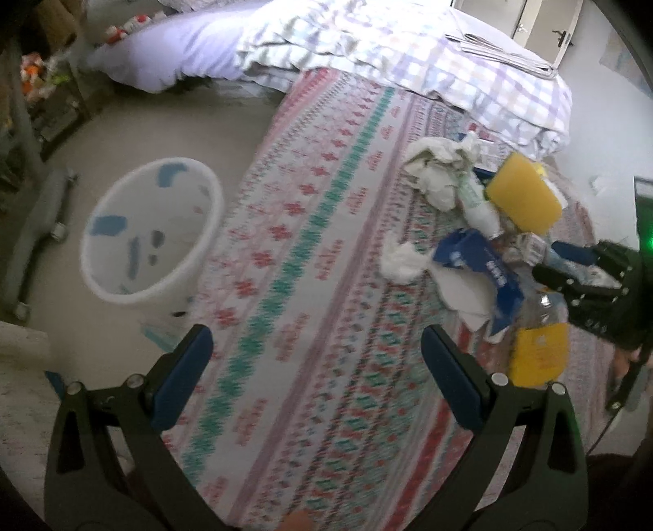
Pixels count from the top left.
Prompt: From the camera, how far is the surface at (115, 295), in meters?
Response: 0.172 meters

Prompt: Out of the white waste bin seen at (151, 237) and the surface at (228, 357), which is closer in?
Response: The surface at (228, 357)

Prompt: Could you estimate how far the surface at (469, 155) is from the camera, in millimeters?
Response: 194 millimeters

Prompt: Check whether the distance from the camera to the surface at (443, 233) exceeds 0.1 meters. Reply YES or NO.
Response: YES

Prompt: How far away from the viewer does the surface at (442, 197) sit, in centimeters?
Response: 22.0 centimeters

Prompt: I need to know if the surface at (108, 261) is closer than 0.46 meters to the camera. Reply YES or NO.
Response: YES

